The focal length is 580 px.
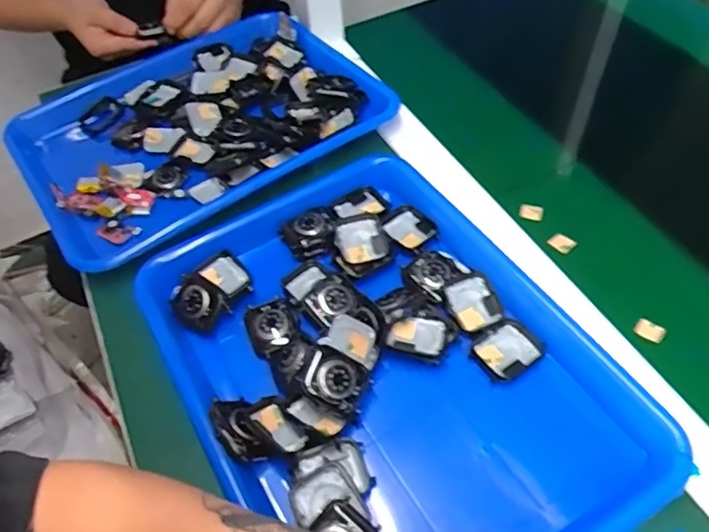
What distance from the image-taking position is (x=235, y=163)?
52.1cm

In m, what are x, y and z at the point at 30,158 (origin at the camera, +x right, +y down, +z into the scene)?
(-0.338, -0.112, 0.597)

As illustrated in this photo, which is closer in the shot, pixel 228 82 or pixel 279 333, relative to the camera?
pixel 279 333

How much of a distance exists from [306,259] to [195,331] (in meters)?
0.104

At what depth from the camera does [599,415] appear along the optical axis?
0.375m

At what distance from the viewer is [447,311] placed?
0.427 metres

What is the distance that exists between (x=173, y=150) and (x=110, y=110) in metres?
0.105

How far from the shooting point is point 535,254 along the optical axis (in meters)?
0.568

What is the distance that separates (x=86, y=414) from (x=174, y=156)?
0.334 meters

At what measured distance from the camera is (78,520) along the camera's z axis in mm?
309

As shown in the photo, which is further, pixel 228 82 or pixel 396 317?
pixel 228 82

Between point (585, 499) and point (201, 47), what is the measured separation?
569 mm

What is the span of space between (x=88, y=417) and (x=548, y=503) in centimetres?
53.8

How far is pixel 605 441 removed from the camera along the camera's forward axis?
365 mm

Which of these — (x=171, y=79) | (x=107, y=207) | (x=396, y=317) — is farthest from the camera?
(x=171, y=79)

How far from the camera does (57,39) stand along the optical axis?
963 mm

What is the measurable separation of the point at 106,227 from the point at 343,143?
22.6 centimetres

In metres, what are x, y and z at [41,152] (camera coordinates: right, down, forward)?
(-0.327, -0.118, 0.597)

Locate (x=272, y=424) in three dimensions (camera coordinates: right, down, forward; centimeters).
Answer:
(-5.4, 10.4, 38.0)

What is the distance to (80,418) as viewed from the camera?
0.661m

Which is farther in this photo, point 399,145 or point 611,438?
point 399,145

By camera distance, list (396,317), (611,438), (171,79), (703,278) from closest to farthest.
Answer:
(611,438) < (396,317) < (171,79) < (703,278)

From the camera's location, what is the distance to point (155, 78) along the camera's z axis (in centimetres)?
61.7
